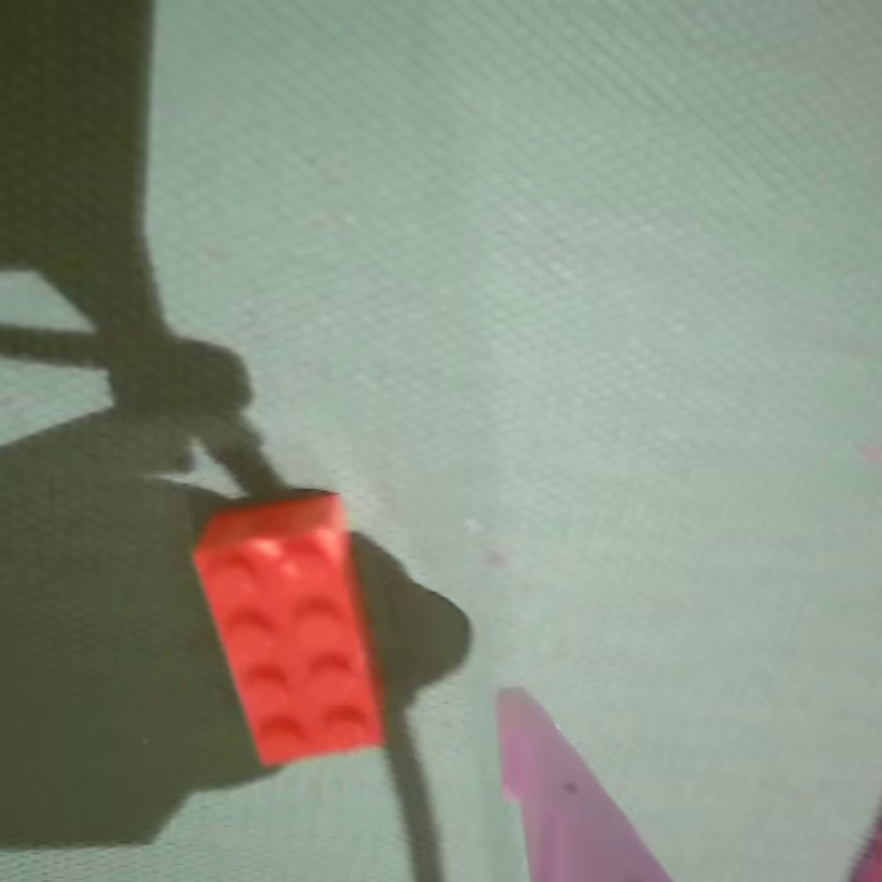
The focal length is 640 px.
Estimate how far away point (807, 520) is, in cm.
9.4
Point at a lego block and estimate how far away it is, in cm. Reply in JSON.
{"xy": [271, 561], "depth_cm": 7.5}
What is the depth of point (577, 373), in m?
0.083
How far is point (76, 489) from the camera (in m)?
0.081
